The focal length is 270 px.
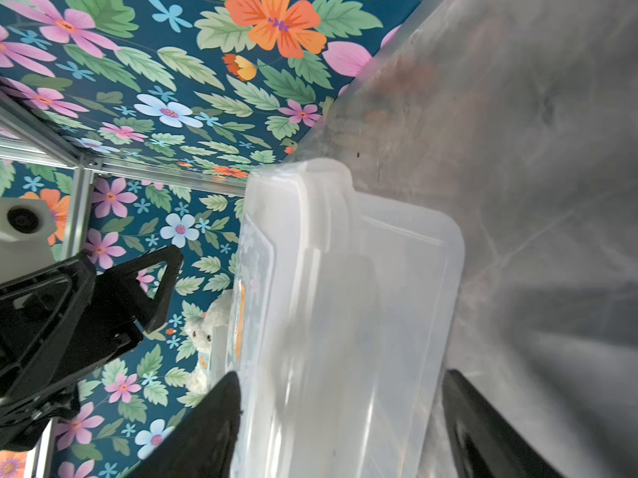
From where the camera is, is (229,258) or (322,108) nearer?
(322,108)

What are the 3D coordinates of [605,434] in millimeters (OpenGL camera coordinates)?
(82, -52, -73)

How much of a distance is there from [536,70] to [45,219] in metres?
0.336

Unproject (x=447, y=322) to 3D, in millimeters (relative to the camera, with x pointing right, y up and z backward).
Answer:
(62, -37, -125)

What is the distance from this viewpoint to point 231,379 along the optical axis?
104 mm

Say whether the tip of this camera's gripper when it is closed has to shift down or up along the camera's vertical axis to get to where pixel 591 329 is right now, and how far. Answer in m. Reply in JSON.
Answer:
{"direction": "up", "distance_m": 0.023}

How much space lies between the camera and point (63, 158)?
590mm

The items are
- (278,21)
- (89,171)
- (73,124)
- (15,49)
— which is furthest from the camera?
(89,171)

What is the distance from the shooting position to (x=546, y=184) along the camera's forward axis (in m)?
0.091

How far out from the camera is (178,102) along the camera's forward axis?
377mm

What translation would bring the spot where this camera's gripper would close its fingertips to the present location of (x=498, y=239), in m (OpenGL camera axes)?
(0.067, 0.048, -0.010)

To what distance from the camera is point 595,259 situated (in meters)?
0.077

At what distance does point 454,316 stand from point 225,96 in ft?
1.155

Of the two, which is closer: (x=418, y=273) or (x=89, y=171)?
(x=418, y=273)

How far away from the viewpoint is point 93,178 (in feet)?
2.189

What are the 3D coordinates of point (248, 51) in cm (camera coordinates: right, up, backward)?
(-6.8, 17.0, -26.0)

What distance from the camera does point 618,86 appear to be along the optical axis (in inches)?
2.96

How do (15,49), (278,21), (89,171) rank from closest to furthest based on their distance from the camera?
1. (278,21)
2. (15,49)
3. (89,171)

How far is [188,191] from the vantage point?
75.9 centimetres

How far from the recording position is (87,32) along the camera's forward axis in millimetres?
270

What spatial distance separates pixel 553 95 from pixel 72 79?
49.4 cm

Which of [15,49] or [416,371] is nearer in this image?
[416,371]

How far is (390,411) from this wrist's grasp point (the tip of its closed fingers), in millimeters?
83

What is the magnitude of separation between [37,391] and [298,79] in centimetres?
29.9

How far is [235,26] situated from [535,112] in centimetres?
24.3

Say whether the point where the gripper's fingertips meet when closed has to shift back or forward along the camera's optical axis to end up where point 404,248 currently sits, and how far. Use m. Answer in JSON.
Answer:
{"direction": "forward", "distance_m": 0.061}

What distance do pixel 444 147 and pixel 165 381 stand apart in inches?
33.46
